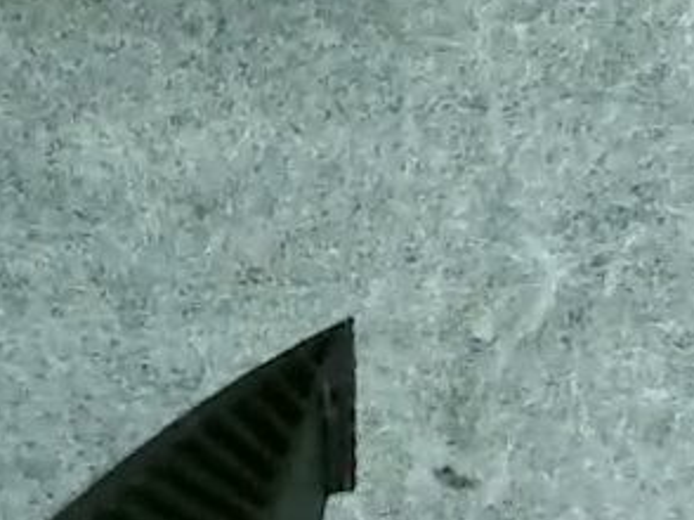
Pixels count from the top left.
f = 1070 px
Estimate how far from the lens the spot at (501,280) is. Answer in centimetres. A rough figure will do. 18 centimetres.
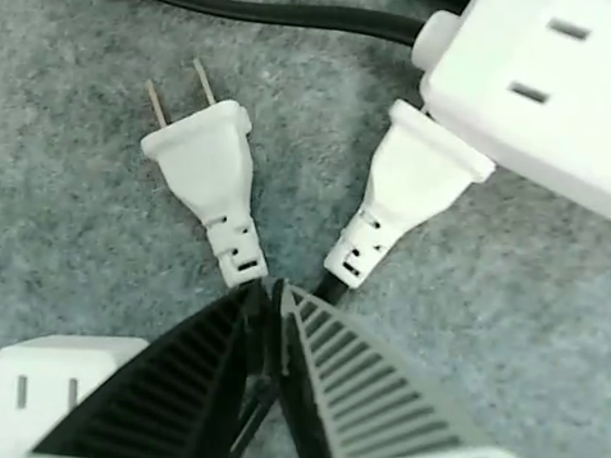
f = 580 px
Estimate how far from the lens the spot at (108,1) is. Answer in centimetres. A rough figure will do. 15 centimetres.
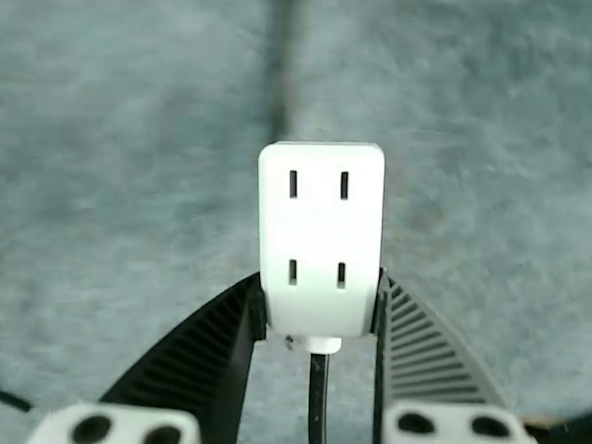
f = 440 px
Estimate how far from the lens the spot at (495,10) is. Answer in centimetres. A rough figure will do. 12 centimetres.
